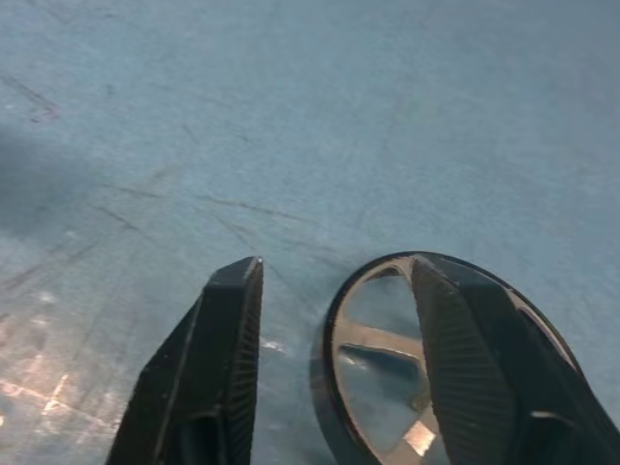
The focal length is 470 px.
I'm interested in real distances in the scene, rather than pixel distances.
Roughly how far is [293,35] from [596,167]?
150mm

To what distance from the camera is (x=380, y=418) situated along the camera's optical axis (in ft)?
0.458

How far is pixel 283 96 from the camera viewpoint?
0.642 ft

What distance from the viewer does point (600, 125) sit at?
0.229 meters

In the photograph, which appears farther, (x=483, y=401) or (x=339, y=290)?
(x=339, y=290)

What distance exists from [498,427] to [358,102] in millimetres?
160

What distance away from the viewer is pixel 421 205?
18.8cm

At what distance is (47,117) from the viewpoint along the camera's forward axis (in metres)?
0.165

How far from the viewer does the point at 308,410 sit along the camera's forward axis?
0.448 feet

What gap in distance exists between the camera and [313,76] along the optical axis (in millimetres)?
204

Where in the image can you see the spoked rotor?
(381, 354)

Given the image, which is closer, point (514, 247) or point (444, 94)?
point (514, 247)

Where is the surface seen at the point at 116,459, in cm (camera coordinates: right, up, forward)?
(-2.4, -2.8, 5.8)

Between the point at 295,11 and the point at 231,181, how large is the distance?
0.101m

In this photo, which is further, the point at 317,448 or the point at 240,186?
the point at 240,186

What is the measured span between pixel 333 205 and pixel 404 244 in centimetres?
3.0

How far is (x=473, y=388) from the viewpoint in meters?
0.073

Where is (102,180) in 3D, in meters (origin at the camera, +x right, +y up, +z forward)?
(-0.071, 0.018, 0.158)
